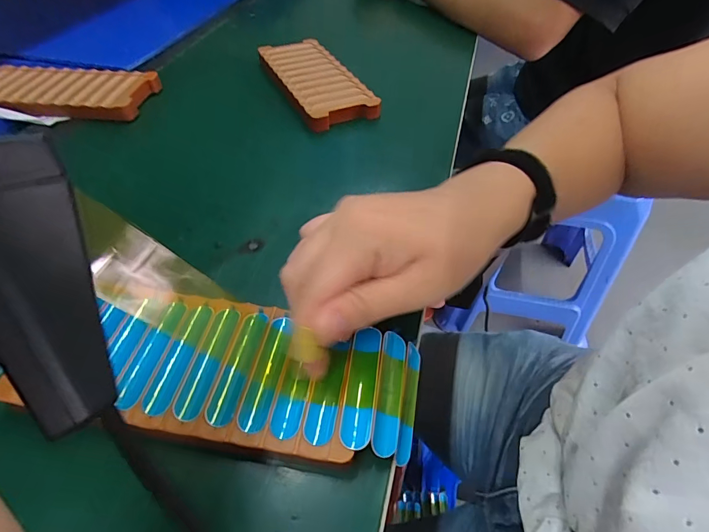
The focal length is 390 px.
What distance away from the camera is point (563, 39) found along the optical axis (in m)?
0.50

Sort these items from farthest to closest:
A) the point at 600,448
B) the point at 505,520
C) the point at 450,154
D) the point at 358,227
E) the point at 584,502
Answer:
the point at 450,154 > the point at 505,520 > the point at 584,502 > the point at 600,448 > the point at 358,227

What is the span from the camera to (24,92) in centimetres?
38.6

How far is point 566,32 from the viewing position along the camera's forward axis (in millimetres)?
490

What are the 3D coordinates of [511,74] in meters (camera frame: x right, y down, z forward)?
(0.351, -0.427, 0.873)

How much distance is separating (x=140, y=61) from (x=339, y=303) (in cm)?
46.9

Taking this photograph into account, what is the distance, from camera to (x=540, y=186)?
22.4cm

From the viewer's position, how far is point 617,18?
1.578ft

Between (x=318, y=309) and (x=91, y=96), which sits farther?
(x=91, y=96)

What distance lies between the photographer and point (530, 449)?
0.30 metres

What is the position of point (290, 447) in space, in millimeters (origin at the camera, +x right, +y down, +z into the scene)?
(-29, 81, 174)

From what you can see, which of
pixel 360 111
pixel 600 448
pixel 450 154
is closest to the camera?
pixel 600 448

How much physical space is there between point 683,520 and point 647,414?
40mm

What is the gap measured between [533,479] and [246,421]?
222mm

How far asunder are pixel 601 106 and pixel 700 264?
0.450 ft

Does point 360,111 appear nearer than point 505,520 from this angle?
No

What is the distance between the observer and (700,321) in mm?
171

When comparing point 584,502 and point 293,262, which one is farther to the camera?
point 584,502

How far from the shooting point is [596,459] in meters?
0.20

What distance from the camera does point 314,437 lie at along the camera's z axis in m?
0.18

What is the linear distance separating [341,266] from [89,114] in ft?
1.17

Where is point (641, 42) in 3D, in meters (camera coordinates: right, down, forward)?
(0.377, -0.293, 0.513)

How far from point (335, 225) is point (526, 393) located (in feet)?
1.07
